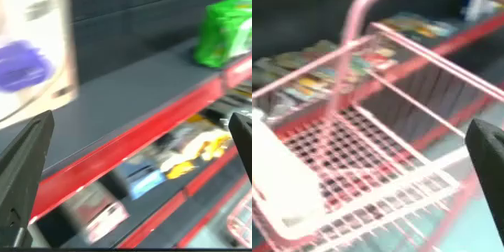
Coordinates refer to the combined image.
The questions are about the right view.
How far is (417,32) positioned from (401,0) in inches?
8.31

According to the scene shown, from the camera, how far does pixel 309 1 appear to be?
3.631 feet

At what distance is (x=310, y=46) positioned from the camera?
3.977ft

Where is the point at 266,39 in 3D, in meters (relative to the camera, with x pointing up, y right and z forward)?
(0.264, -0.335, 1.056)

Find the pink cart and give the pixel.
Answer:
[364,144]

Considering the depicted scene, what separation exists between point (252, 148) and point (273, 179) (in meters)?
0.07

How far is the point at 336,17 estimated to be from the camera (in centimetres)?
123.5

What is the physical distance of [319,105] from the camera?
98.8cm

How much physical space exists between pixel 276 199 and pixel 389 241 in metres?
0.82

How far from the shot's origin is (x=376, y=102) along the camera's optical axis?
1.16 m

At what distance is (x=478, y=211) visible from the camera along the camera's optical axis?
4.463 feet

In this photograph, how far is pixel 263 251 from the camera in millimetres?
1084

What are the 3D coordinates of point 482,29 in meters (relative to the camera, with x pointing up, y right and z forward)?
(0.342, 0.356, 1.408)

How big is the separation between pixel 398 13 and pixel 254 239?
0.97 m

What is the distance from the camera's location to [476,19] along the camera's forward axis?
1399 millimetres
